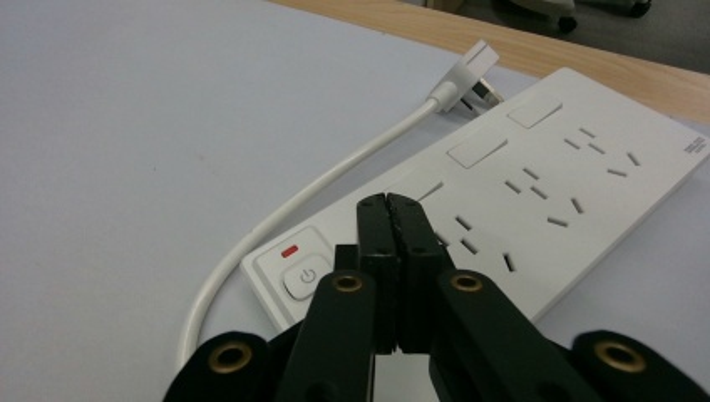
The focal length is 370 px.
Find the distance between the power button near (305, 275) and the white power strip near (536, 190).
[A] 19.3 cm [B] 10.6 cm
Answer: B
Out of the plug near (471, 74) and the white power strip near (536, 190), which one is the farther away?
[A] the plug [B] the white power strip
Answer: A
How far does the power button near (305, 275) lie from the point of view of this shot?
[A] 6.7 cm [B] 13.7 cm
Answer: B
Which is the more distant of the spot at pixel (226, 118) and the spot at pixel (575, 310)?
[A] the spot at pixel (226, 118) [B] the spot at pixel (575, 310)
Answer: A
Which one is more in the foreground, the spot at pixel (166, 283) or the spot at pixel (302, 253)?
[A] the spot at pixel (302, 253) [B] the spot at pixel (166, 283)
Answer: A
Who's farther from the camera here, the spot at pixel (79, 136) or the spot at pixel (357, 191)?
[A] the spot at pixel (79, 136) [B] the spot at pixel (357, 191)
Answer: A
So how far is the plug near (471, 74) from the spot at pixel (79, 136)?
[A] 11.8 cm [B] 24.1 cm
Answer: B
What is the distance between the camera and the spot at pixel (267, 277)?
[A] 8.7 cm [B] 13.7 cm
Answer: B
